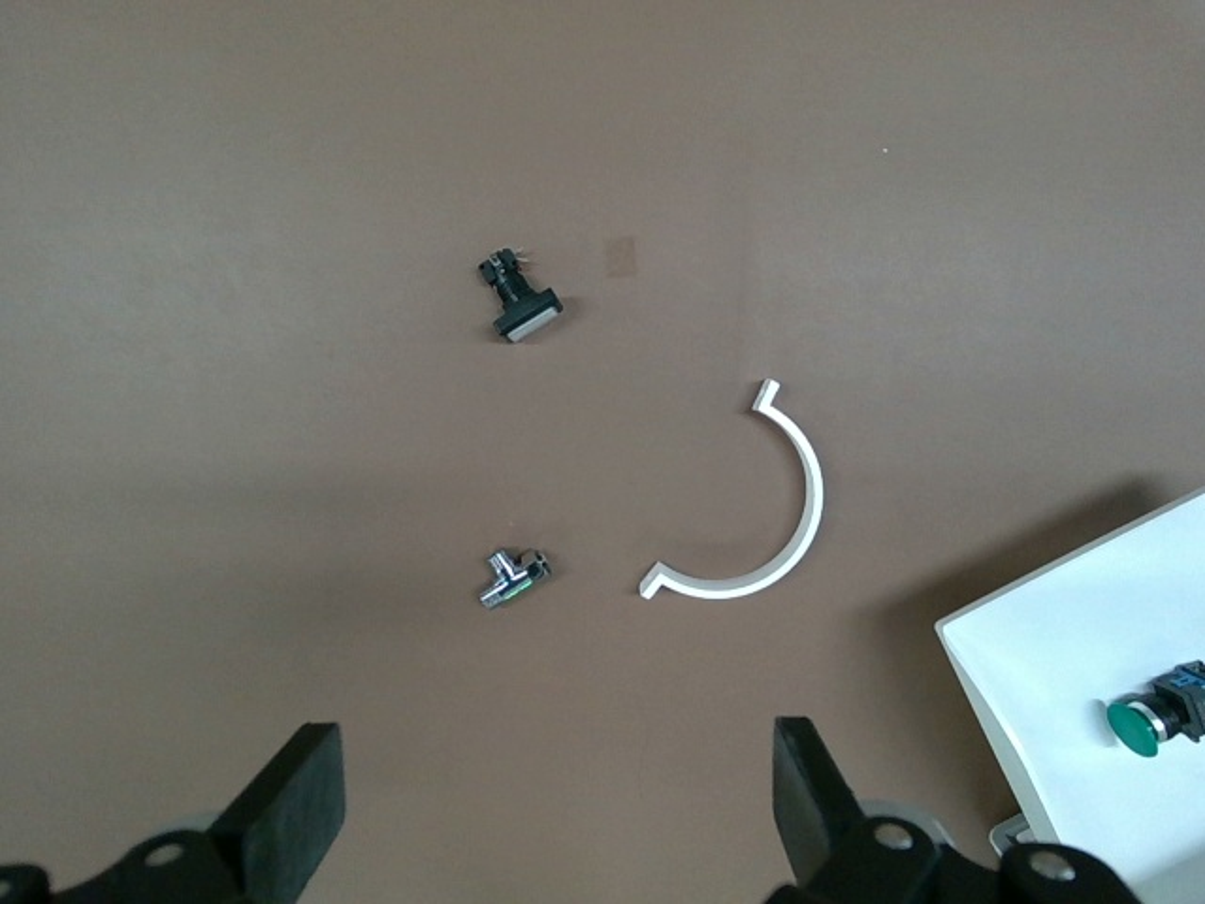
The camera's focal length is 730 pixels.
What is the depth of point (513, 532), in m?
0.580
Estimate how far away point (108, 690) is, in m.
0.596
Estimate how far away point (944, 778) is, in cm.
60.6
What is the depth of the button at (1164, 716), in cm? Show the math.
Real size ≈ 4.2 cm
Endpoints: (1152, 680), (1172, 739)
Size in the image = √((1172 − 1152)² + (739 − 680)²) = 62 px
Depth = focal length × real size / size in the image = 730 × 4.2 / 62 = 49.5 cm
